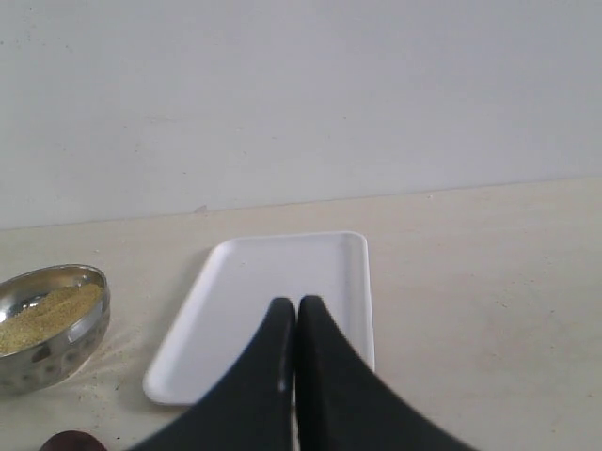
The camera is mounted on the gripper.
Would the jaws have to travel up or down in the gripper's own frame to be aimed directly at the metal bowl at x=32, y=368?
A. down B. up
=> A
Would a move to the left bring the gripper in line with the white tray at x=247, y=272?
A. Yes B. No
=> A
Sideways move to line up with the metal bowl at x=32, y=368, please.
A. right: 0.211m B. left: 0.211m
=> B
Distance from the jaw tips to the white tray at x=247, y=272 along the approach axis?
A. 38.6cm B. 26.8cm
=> A
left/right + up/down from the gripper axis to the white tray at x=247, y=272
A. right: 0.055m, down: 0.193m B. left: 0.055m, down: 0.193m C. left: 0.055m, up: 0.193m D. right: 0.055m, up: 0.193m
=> B
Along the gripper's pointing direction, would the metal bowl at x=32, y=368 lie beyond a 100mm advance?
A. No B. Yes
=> B
